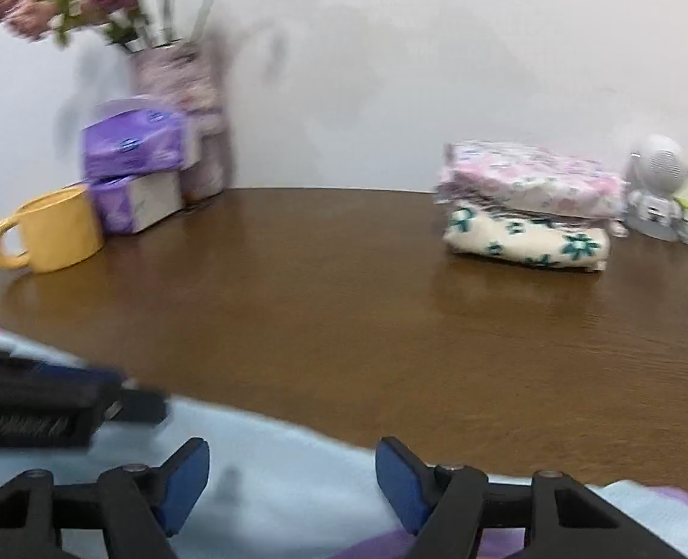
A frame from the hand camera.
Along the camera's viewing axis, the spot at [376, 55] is 0.582 m out.
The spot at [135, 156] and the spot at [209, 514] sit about 0.449 m from each other.
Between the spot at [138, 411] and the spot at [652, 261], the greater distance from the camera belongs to the spot at [652, 261].
